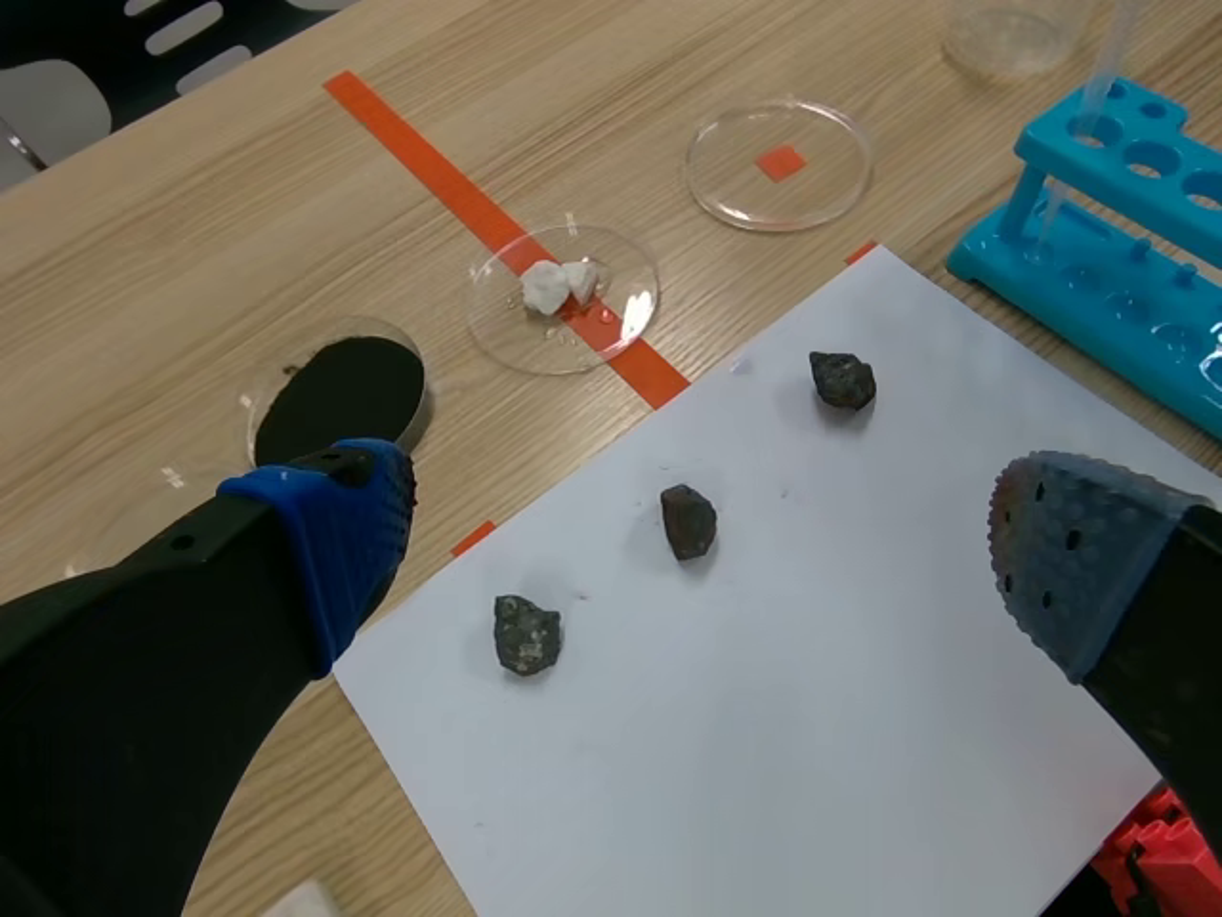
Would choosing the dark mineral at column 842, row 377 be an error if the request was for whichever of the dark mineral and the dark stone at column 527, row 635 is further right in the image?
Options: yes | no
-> no
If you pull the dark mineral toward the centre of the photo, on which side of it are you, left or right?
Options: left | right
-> left
